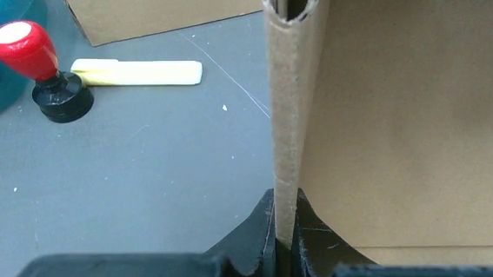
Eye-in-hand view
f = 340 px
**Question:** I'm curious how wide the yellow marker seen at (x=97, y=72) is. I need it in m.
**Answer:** Approximately 0.021 meters

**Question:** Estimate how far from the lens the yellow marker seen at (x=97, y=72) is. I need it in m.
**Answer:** Approximately 0.297 meters

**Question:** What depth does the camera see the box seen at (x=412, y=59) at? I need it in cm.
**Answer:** Approximately 13.3 centimeters

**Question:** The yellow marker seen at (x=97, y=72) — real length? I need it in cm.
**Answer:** Approximately 11.4 centimeters

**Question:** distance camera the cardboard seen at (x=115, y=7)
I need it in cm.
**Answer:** Approximately 31.7 centimeters

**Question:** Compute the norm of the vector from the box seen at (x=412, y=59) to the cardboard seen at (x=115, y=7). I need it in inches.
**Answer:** Approximately 11.6 inches

